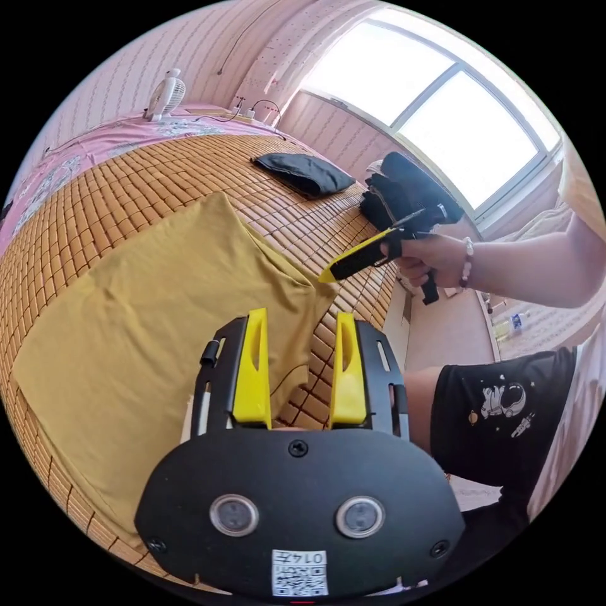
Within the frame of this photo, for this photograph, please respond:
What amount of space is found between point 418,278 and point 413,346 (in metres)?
1.269

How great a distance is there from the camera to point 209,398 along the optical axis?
64 millimetres

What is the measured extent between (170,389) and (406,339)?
60.19 inches

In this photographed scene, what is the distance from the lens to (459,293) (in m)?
1.110

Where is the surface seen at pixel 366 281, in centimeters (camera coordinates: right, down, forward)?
(13.5, -6.3, 38.2)

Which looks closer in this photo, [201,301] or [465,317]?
[201,301]

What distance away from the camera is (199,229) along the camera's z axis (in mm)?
236

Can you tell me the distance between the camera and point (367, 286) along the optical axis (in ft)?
1.221

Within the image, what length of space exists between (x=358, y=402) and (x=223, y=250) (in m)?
0.261

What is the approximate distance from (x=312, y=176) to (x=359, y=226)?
0.206 meters

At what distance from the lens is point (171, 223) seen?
0.216 meters

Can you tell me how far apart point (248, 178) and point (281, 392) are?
47.4 cm

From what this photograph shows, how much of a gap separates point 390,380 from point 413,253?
0.604 ft

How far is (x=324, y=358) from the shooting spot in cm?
24.4

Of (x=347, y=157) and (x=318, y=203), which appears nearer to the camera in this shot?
(x=318, y=203)

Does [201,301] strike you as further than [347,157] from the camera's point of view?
No

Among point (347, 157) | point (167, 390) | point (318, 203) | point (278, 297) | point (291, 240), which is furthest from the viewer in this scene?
point (347, 157)

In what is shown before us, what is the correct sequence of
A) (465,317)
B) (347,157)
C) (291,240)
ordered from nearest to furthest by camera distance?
(291,240) < (465,317) < (347,157)

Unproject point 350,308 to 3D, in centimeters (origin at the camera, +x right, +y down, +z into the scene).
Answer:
(8.1, -0.2, 31.5)

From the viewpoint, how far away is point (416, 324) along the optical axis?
1.373 m

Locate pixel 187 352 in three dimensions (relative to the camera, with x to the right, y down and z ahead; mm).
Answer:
(-128, 47, 166)

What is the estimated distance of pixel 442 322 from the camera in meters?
1.116

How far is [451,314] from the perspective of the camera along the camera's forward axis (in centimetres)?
106.6
